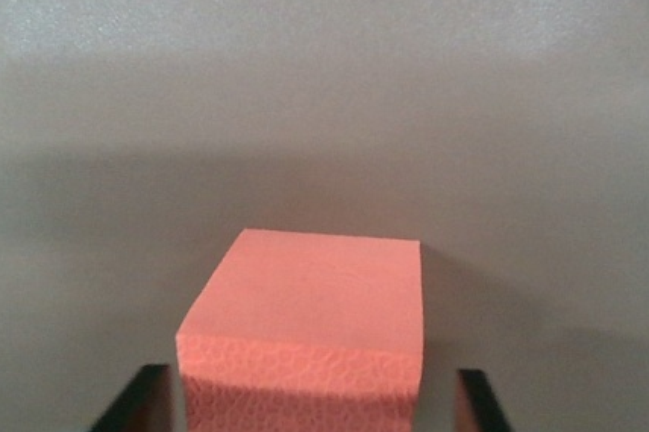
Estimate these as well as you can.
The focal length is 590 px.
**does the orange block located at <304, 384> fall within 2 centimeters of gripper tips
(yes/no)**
no

